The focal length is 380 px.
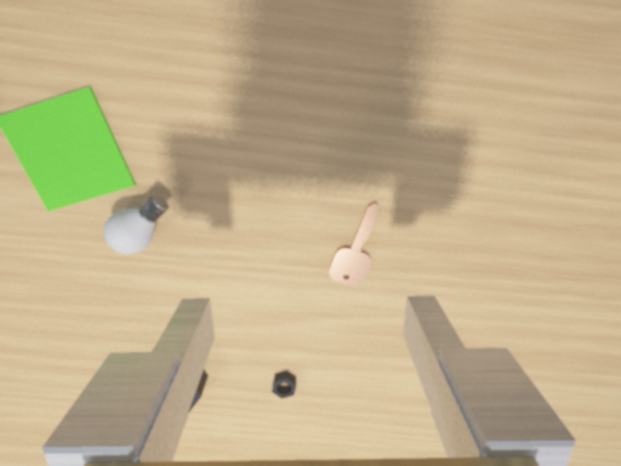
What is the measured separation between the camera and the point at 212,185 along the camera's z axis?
0.220 m

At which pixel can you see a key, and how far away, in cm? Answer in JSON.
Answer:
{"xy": [354, 255], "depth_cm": 23.3}

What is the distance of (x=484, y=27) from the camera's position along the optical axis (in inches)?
7.61

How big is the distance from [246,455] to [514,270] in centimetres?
24.3

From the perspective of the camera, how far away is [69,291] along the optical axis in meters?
0.243

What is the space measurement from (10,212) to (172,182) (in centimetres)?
10.0

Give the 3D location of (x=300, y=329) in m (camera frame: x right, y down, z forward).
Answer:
(-0.007, 0.066, 0.256)

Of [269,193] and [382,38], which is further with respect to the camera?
[269,193]

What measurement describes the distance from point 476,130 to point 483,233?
6.4cm

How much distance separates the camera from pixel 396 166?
218 millimetres

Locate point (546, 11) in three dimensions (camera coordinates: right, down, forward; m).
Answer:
(0.120, -0.112, 0.191)

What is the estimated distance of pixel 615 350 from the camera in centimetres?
26.7

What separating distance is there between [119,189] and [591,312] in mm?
313

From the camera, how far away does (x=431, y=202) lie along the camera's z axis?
0.226 meters

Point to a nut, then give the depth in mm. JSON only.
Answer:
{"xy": [284, 390], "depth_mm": 270}

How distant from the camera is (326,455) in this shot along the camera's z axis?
299 millimetres

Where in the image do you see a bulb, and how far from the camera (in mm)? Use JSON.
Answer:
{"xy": [135, 226], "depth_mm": 205}

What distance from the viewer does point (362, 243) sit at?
23.1 cm

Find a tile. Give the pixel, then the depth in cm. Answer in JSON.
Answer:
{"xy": [67, 149], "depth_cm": 20.9}

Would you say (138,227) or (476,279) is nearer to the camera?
(138,227)

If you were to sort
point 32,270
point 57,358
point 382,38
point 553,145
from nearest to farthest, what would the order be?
point 382,38 → point 553,145 → point 32,270 → point 57,358
